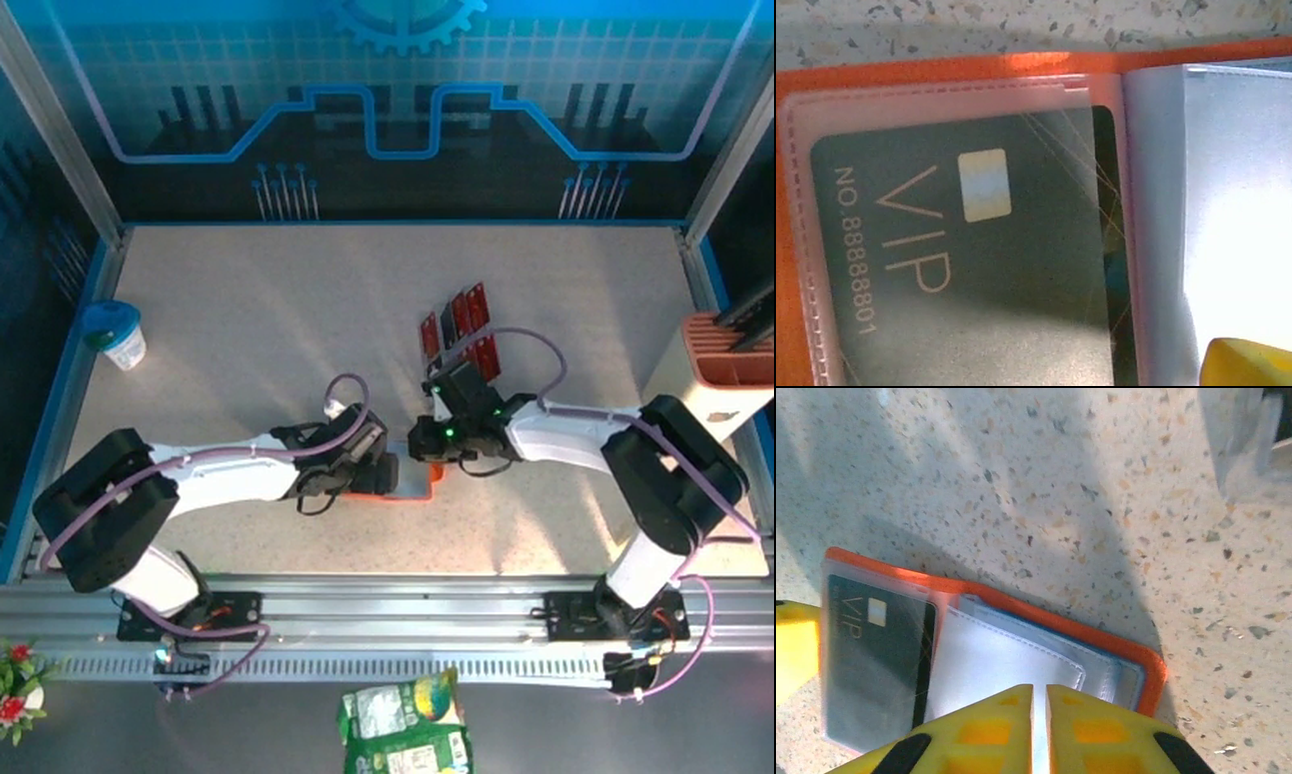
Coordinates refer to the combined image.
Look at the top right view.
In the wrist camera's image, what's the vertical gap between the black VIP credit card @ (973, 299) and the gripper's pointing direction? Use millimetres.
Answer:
Up: 18 mm
